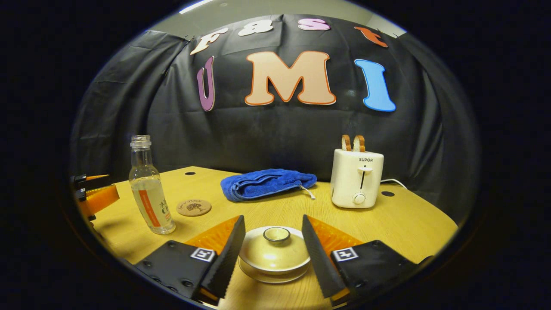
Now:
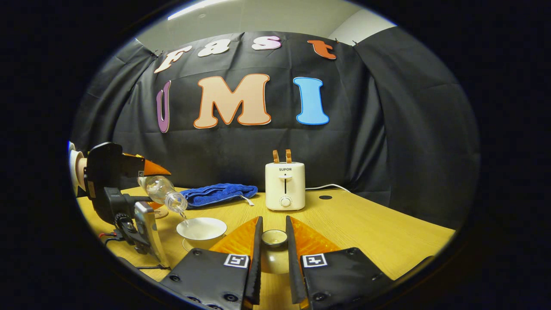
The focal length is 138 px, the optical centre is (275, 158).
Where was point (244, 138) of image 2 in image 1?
[305, 119]
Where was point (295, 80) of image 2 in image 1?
[356, 62]
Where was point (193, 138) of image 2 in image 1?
[243, 117]
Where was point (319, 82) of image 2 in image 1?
[381, 67]
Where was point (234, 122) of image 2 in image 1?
[293, 99]
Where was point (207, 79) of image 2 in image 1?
[257, 54]
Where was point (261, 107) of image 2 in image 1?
[324, 86]
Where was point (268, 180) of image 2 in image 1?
[341, 170]
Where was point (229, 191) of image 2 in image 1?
[287, 180]
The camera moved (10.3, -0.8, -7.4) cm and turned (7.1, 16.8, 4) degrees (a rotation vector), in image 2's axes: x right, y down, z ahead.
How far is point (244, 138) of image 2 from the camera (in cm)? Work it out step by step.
Same point in image 1: (305, 119)
Lens distortion: too large to triangulate
Estimated depth ≈ 66.7 cm
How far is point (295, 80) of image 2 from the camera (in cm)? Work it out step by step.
Same point in image 1: (356, 62)
Lens distortion: too large to triangulate
Estimated depth ≈ 66.7 cm
